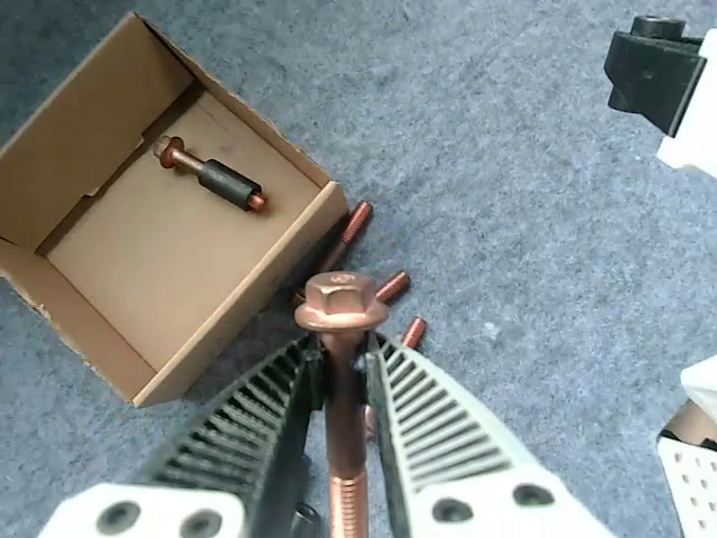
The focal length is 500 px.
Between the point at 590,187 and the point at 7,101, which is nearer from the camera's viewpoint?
the point at 590,187

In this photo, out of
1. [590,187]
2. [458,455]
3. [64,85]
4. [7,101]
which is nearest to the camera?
[458,455]

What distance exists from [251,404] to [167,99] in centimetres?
26.8

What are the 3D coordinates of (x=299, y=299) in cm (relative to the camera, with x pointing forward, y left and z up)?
(28.8, 3.3, -1.8)

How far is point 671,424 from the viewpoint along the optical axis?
27.7 cm

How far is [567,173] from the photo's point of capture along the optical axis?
0.299 metres

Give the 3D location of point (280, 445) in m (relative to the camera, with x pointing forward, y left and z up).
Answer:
(0.093, 0.014, -0.032)

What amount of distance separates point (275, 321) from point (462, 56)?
19.8 centimetres

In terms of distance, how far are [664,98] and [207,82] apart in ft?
0.766

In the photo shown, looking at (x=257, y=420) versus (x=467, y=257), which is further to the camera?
(x=467, y=257)

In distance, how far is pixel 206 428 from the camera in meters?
0.094

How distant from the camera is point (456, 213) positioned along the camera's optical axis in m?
0.301

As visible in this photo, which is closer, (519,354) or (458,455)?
(458,455)

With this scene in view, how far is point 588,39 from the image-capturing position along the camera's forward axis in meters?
0.308

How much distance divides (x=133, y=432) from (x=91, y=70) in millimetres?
206

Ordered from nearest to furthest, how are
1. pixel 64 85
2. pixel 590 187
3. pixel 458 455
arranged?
pixel 458 455, pixel 64 85, pixel 590 187

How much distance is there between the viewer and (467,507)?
0.075m

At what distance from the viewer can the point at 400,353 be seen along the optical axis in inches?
4.65

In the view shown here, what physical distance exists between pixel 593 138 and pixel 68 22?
348 millimetres

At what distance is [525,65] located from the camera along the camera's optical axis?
1.015 feet

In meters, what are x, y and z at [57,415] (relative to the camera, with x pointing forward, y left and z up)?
(0.305, 0.180, -0.088)

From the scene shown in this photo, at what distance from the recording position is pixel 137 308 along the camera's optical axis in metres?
0.308

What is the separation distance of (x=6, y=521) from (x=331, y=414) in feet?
0.948
